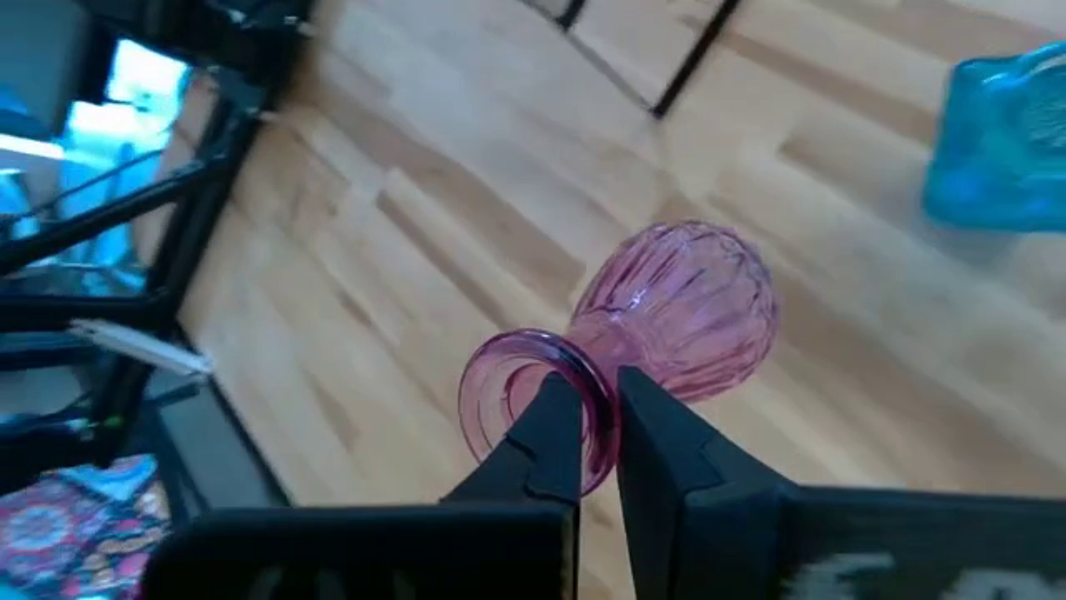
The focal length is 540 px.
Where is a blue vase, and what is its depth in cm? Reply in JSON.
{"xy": [996, 169], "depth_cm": 21.2}
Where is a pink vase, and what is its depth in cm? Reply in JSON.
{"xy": [675, 314], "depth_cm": 12.9}
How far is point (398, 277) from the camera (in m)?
0.512
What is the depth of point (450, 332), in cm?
47.8
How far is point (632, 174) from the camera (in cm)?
39.6
